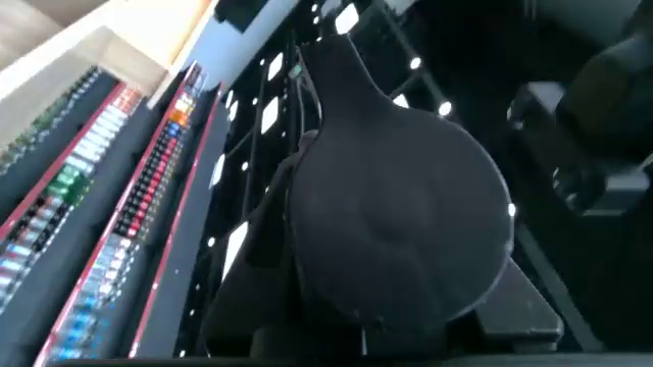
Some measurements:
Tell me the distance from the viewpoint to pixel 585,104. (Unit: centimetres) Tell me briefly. The z-distance from the camera to pixel 585,104 is 18.6 cm.
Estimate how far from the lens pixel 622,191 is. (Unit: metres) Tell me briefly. Pixel 622,191 appears at a camera distance of 0.165 m.
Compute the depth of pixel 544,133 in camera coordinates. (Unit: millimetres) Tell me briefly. Relative to the camera, pixel 544,133 sits at a depth of 215 mm.
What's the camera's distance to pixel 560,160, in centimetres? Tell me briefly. Pixel 560,160 lies at roughly 19.8 cm from the camera.
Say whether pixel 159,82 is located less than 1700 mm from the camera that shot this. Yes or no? Yes.
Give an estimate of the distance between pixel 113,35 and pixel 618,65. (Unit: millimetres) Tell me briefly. Measured point to point, pixel 113,35 and pixel 618,65 are 1043 mm apart.
